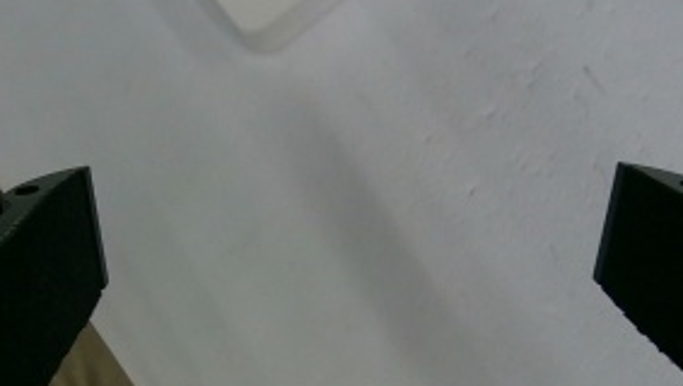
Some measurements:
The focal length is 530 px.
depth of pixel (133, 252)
Estimated at 9.0 inches.

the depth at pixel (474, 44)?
Looks like 9.0 inches.

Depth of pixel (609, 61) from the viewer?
Around 8.9 inches.

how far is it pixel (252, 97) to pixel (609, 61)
I'd say 5.9 inches.

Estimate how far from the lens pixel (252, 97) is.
Maybe 9.0 inches.

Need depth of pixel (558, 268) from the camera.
8.8 inches or so.

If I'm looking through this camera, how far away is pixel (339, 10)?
Roughly 9.0 inches from the viewpoint.

